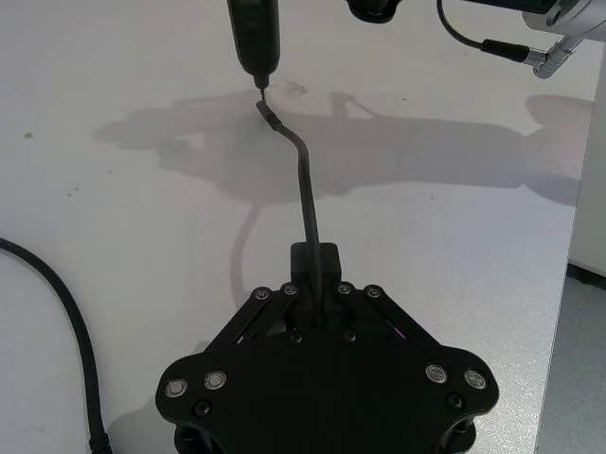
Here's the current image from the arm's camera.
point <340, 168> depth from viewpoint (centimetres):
25.3
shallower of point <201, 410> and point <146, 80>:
point <201, 410>
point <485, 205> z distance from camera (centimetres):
24.4
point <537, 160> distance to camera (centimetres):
27.2
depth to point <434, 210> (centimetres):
23.9
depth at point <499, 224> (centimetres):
23.6
